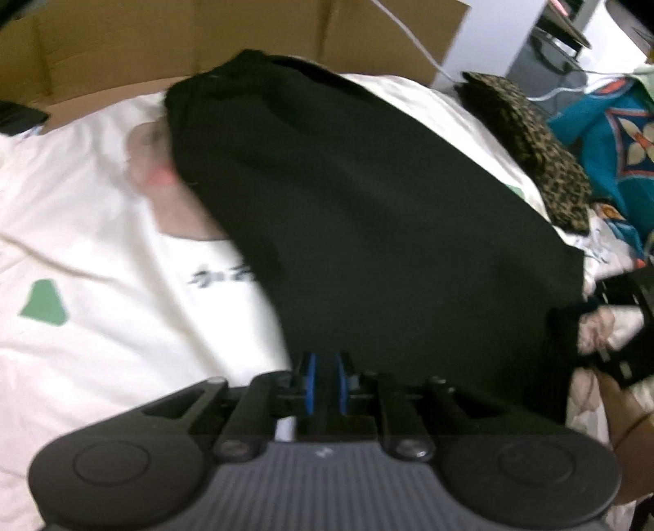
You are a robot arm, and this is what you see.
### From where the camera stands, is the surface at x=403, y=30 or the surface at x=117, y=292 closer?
That would be the surface at x=117, y=292.

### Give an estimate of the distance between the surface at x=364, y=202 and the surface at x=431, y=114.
That's roughly 10.8 inches.

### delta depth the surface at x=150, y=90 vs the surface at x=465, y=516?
Approximately 12.5 inches.

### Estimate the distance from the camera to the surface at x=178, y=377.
Roughly 6.5 inches.

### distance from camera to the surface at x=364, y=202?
About 9.6 inches.

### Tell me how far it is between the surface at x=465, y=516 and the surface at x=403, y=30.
roughly 22.3 inches

